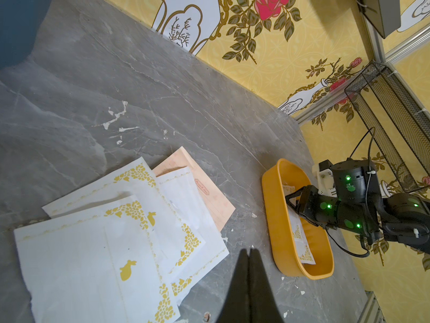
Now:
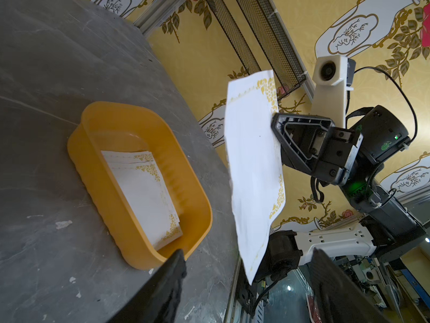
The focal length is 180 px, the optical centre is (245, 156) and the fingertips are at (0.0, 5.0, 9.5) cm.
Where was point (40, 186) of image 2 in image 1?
[251, 193]
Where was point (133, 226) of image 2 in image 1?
[289, 234]
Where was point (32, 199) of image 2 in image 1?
[247, 197]
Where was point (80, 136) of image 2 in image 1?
[271, 174]
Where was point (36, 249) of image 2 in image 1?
[245, 220]
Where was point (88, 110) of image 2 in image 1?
[279, 161]
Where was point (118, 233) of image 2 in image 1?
[276, 235]
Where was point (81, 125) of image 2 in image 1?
[274, 168]
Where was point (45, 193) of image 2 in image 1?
[251, 197]
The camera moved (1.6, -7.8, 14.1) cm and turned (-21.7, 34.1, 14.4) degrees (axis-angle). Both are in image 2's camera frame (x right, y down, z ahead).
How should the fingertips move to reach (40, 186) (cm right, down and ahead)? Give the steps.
Same point in image 1: (251, 193)
Lens distortion: small
Without the rotation = (251, 193) rotated by (21.7, -34.1, -14.4) degrees = (134, 135)
Disparity in x = 134 - 40 = 94 px
Pixels from centre = 134 - 245 = -111 px
Depth = (focal length · move right - pixels from centre · move ahead) / disparity = (180 · 1.6 - (-111) · 14.1) / 94 = (288 - (-1565.1)) / 94 = 1853.1 / 94 = 19.7 cm
Right of the camera ≈ -22.5 cm
Down from the camera ≈ 3.1 cm
Offset = (right, down, depth) - fingertips = (-22.5, 3.1, 19.7) - (0.0, 5.0, 9.5) = (-22.5, -1.9, 10.2) cm
Would the fingertips close on that exact spot? no
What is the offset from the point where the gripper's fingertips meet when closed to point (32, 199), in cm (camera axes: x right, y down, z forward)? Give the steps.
Same point in image 1: (247, 197)
Lens distortion: small
Without the rotation = (247, 197) rotated by (21.7, -34.1, -14.4) degrees = (130, 141)
Disparity in x = 130 - 32 = 98 px
Pixels from centre = 130 - 245 = -115 px
Depth = (focal length · move right - pixels from centre · move ahead) / disparity = (180 · 1.6 - (-115) · 14.1) / 98 = (288 - (-1621.5)) / 98 = 1909.5 / 98 = 19.5 cm
Right of the camera ≈ -23.2 cm
Down from the camera ≈ 4.4 cm
Offset = (right, down, depth) - fingertips = (-23.2, 4.4, 19.5) - (0.0, 5.0, 9.5) = (-23.2, -0.6, 10.0) cm
Would the fingertips close on that exact spot? no
